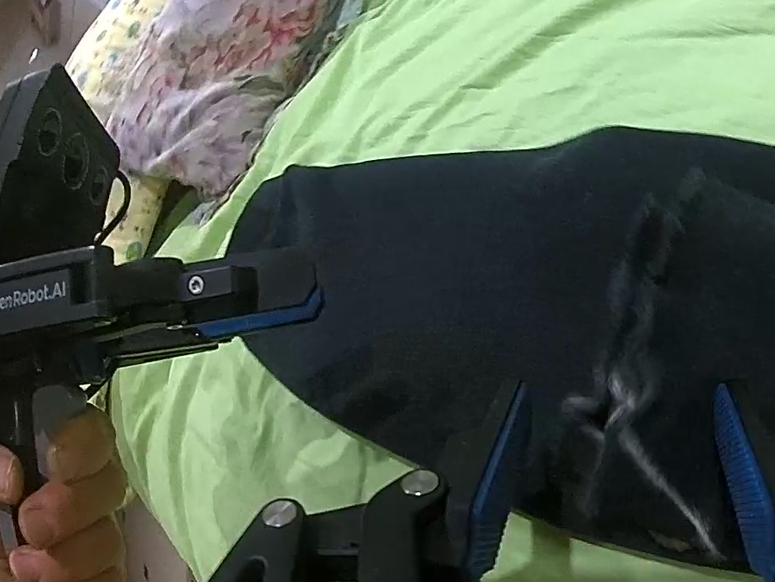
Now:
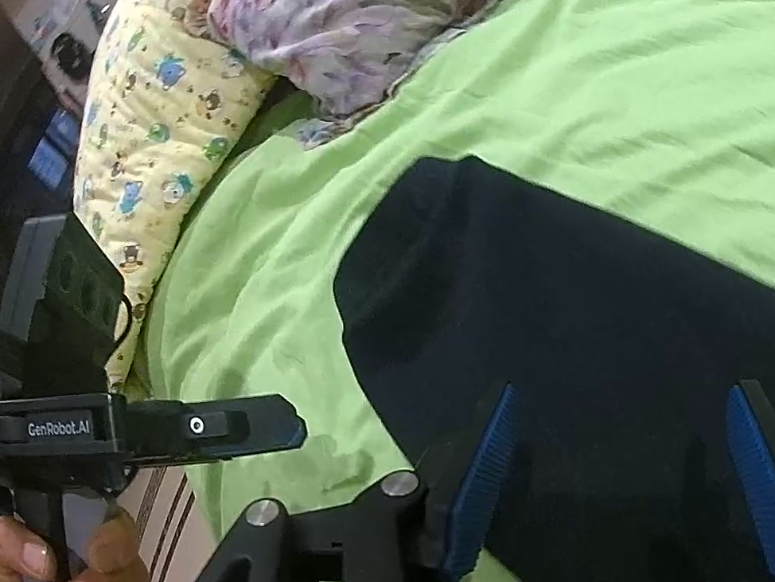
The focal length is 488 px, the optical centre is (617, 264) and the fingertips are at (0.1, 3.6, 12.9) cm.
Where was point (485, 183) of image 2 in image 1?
[302, 178]
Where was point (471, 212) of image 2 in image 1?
[298, 202]
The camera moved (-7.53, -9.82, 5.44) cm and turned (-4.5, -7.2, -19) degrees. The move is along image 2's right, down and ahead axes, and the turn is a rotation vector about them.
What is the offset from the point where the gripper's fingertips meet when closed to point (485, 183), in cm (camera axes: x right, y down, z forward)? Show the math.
Match in image 1: (302, 178)
Lens distortion: too large to triangulate
Estimated depth: about 23.8 cm
Right of the camera: about -6.7 cm
Down from the camera: about -4.1 cm
From the fingertips = (right, down, depth) - fingertips = (-6.7, -4.1, 23.8) - (0.1, 3.6, 12.9) = (-6.8, -7.7, 10.9) cm
Between the fingers? no
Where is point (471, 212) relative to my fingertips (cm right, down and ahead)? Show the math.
Match in image 1: (298, 202)
Lens distortion: too large to triangulate
Estimated depth: about 23.3 cm
Right of the camera: about -7.2 cm
Down from the camera: about -2.5 cm
From the fingertips = (right, down, depth) - fingertips = (-7.2, -2.5, 23.3) - (0.1, 3.6, 12.9) = (-7.3, -6.1, 10.4) cm
Between the fingers? no
